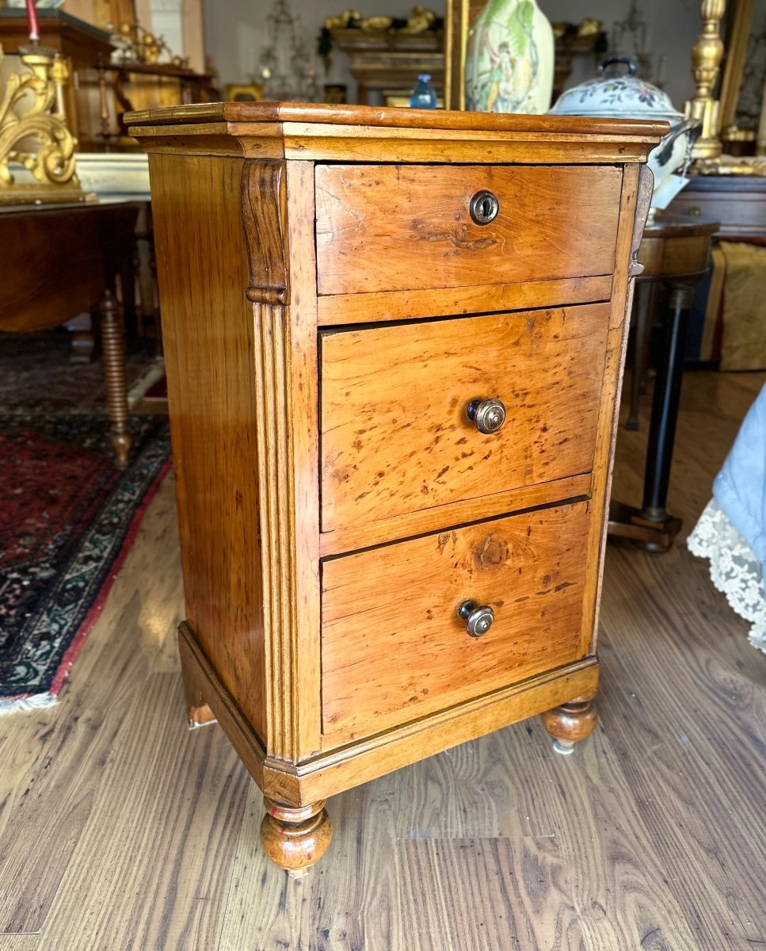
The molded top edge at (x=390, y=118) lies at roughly one hundred nineteen centimetres from the camera.
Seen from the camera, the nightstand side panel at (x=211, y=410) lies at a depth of one hundred forty-three centimetres.
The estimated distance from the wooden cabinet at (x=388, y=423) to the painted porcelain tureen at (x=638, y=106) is eighty-five centimetres.
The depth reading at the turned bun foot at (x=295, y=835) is one hundred forty-two centimetres.
